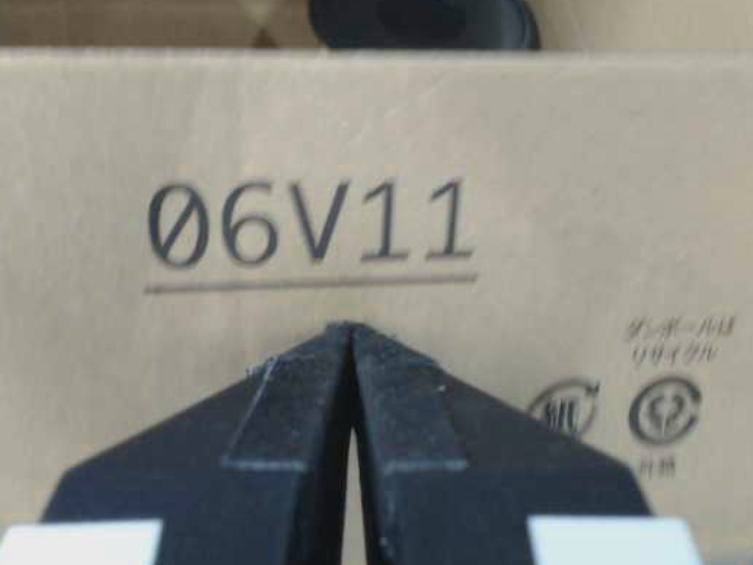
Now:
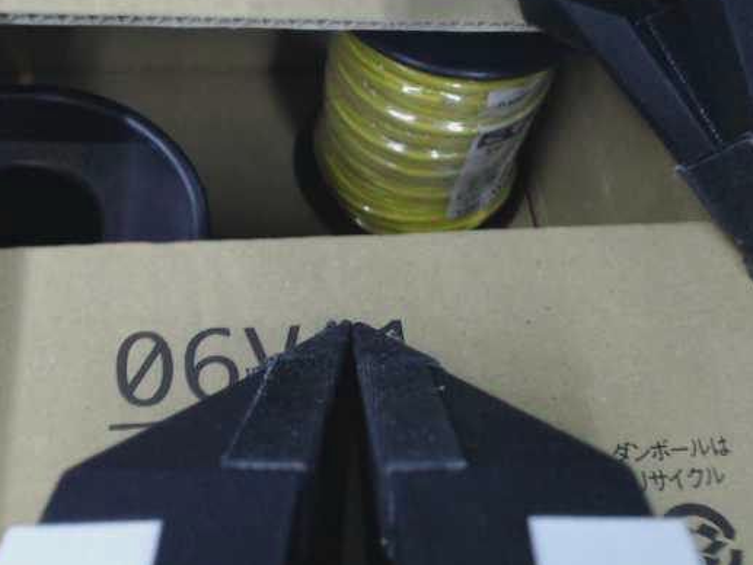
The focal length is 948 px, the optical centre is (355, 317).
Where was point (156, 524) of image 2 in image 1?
on the gripper
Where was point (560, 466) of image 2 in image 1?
on the gripper
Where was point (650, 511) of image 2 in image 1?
on the gripper
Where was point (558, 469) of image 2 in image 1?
on the gripper
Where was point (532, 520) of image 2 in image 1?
on the gripper
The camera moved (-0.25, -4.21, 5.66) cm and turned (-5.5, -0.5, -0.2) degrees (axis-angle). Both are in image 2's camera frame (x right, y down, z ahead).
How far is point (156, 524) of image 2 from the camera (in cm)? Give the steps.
In image 1: it moves with the camera, so can't triangulate
Estimated depth: about 8.5 cm
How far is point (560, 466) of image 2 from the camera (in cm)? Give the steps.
In image 1: it moves with the camera, so can't triangulate
Estimated depth: about 9.7 cm
